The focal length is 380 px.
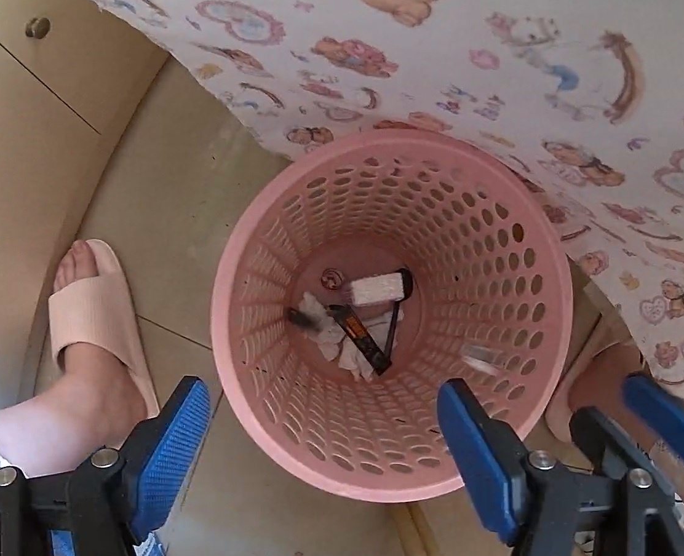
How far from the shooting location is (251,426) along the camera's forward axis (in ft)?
0.666

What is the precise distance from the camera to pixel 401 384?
0.389 m

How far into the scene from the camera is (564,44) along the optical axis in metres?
0.064

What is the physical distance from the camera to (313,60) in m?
0.136

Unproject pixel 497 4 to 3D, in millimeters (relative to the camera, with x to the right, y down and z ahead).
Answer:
(35, -60, 62)

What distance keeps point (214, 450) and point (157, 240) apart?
26.0cm

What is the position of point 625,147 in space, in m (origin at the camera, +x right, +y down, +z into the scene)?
(0.094, -0.043, 0.093)

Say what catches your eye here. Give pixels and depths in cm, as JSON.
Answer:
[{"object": "cloth", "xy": [446, 26], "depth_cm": 8.0}, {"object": "basket", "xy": [514, 303], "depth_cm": 29.0}]

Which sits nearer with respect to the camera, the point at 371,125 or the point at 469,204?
the point at 371,125

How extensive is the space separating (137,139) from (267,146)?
230mm

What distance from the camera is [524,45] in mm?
73

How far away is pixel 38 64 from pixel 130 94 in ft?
0.580

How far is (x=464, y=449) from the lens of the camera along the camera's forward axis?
0.084m

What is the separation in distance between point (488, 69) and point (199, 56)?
14.7 centimetres

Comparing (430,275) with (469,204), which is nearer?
(469,204)

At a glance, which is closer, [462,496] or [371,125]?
[371,125]

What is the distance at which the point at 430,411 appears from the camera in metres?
0.317

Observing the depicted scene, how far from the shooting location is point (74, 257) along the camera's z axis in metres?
0.352
